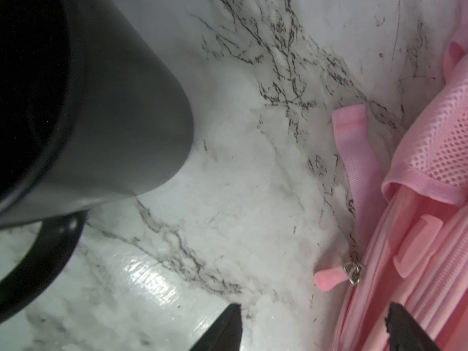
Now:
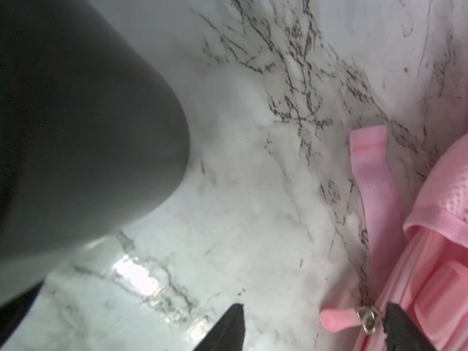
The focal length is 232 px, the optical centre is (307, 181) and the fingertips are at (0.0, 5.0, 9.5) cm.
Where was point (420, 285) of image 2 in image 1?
[399, 240]
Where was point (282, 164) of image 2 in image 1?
[273, 142]
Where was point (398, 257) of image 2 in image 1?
[379, 218]
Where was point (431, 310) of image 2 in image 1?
[404, 255]
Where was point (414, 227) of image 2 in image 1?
[389, 188]
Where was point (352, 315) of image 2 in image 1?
[340, 271]
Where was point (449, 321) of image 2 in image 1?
[417, 259]
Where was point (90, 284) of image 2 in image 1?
[115, 246]
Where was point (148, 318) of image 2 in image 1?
[163, 276]
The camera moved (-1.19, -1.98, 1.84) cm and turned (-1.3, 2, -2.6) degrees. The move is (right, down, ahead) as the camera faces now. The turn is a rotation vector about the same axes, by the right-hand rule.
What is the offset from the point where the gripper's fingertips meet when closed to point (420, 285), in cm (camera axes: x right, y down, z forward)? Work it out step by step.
Match in image 1: (399, 240)
Lens distortion: small
Corrected for the turn = (399, 240) rotated by (1.3, -2, 2.6) degrees = (387, 238)
Shift in y = 238 − 285 = -47 px
Pixels from centre = 238 − 181 = 57 px
Depth = (focal length × move down − pixels from centre × move ahead) ÷ shift = (232 × (-1.98) − 57 × 1.84) ÷ (-47) = (-459.36 − 104.88) ÷ (-47) = -564.24 ÷ (-47) = 12.0 cm
Right of the camera ≈ 5.9 cm
Down from the camera ≈ 5.1 cm
Offset = (right, down, depth) − fingertips = (5.9, 5.1, 12.0) − (0.0, 5.0, 9.5) = (5.9, 0.1, 2.5) cm
Between the fingers? no
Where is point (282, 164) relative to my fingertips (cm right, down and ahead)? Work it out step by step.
Match in image 1: (273, 142)
Lens distortion: small
Corrected for the turn = (273, 142) rotated by (1.3, -2, 2.6) degrees = (266, 135)
Shift in y = 135 − 164 = -29 px
Pixels from centre = 135 − 181 = -46 px
Depth = (focal length × move down − pixels from centre × move ahead) ÷ shift = (232 × (-1.98) − (-46) × 1.84) ÷ (-29) = (-459.36 − (-84.64)) ÷ (-29) = -374.72 ÷ (-29) = 12.9 cm
Right of the camera = (x − centre x) × depth ÷ focal length = (282 − 307) × 12.9 ÷ 232 = -1.4 cm
Down from the camera = (y − centre y) × depth ÷ focal length = (164 − 181) × 12.9 ÷ 232 = -0.9 cm
Offset = (right, down, depth) − fingertips = (-1.4, -0.9, 12.9) − (0.0, 5.0, 9.5) = (-1.4, -5.9, 3.4) cm
Between the fingers? no
